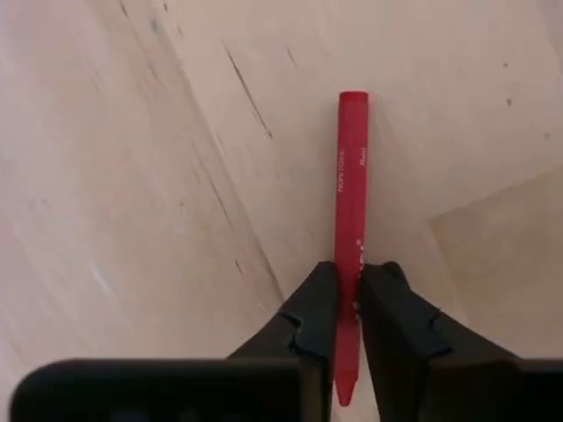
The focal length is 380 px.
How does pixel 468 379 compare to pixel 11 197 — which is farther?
pixel 11 197

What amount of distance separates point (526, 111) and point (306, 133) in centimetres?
5.2

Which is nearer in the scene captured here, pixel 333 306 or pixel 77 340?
pixel 333 306

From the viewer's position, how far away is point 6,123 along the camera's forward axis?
0.348 feet

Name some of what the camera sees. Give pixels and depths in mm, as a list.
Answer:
- red crayon [351, 201]: 90 mm

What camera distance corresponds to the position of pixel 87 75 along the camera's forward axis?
0.10 m

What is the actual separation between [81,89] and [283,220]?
61 millimetres

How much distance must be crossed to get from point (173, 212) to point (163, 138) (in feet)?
0.06

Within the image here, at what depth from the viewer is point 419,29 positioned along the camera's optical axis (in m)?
0.09

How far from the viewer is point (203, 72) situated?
3.76 inches

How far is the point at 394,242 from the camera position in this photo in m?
0.09

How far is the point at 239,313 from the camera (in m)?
0.10

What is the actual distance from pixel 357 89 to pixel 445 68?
2.1 centimetres

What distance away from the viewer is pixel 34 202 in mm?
108

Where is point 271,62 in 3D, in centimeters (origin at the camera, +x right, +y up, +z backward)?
(-0.2, 3.6, -9.3)

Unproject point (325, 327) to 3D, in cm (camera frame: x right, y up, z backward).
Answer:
(0.8, -2.1, -6.8)

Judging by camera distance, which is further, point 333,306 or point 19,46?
point 19,46

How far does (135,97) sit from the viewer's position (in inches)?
3.91
